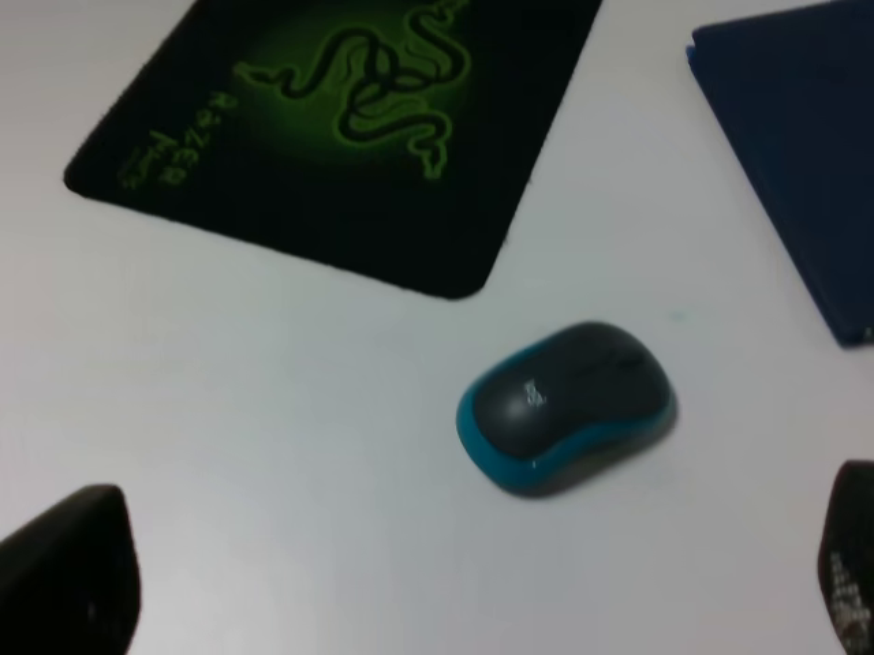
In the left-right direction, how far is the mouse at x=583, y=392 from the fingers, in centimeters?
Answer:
right: 5.5 centimeters
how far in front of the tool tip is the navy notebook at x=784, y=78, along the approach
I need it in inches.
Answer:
14.7 inches
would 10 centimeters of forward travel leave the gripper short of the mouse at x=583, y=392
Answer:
yep
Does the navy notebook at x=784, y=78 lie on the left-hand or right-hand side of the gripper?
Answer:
right
